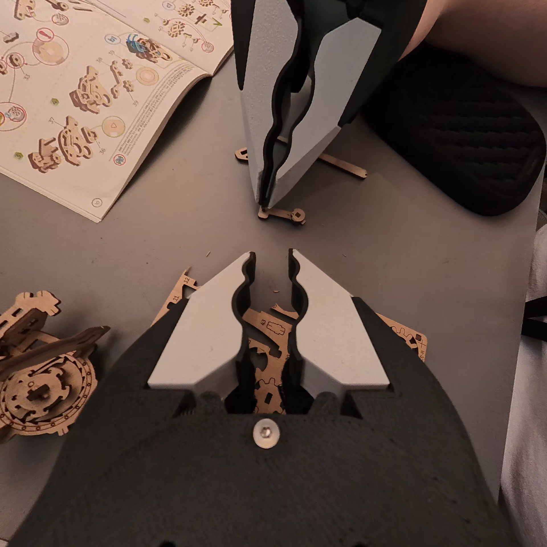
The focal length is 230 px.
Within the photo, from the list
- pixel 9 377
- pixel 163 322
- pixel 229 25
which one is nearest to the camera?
pixel 163 322

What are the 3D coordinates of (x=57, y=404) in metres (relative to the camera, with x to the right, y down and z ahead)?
(-0.114, 0.069, 0.121)

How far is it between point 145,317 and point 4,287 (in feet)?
0.270

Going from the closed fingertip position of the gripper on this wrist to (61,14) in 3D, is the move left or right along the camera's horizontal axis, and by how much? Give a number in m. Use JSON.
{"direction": "left", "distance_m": 0.148}

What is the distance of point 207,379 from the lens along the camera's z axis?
65 mm

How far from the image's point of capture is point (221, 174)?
0.582ft

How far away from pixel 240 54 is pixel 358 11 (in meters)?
0.060

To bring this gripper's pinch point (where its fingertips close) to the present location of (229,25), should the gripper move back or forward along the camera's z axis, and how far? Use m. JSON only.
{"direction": "forward", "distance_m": 0.050}

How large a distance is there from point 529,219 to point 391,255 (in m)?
0.159

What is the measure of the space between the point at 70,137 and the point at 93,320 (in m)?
0.125

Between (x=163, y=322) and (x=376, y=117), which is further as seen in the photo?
(x=376, y=117)

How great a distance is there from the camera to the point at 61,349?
93 mm

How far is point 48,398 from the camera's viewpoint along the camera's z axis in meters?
0.116

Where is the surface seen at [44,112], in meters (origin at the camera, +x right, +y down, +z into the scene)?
(-0.155, -0.109, 0.155)

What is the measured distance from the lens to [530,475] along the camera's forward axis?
0.163 m

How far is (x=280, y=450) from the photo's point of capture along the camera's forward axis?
1.87 inches

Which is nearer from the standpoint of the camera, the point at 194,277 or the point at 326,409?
the point at 326,409

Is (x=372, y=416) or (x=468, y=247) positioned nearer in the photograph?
(x=372, y=416)

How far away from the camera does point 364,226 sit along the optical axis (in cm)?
19.1

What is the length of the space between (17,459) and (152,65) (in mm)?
261

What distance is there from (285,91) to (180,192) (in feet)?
0.314

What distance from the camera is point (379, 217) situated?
0.640ft

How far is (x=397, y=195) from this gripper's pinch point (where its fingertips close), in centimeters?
13.3

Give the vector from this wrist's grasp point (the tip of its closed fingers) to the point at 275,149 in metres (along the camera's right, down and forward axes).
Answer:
(0.003, -0.090, 0.040)

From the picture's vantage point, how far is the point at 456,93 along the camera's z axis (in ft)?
0.695

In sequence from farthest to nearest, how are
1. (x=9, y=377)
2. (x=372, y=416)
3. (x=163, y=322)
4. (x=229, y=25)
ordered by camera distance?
(x=229, y=25) → (x=9, y=377) → (x=163, y=322) → (x=372, y=416)

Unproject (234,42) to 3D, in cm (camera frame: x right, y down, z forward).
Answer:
(-2.0, -12.3, 12.2)
